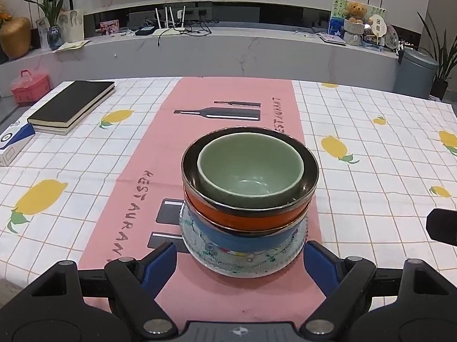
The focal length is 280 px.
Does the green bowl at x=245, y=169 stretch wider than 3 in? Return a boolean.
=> true
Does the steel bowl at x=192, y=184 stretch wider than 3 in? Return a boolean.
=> true
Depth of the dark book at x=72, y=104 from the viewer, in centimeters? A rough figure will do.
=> ~56 cm
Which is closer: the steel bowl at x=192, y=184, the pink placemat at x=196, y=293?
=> the steel bowl
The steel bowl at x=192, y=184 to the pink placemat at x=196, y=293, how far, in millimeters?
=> ~128 mm
